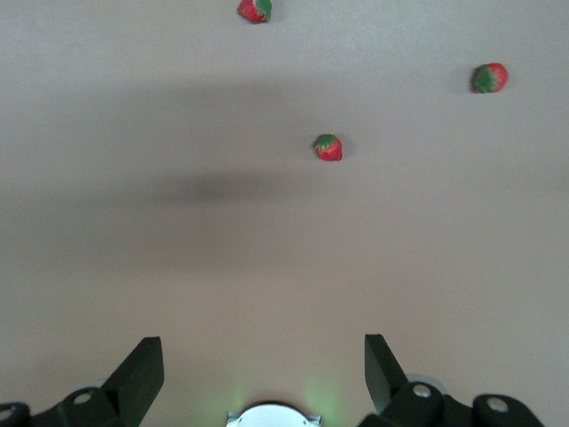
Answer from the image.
Operator: The strawberry at (491, 76): how do the jaws need to move on all three axes to get there? Use a full sentence.
Robot: Expressed in the hand's own frame, the displacement to the strawberry at (491, 76) is 9.5 inches to the right, 7.4 inches up and 9.3 inches forward.
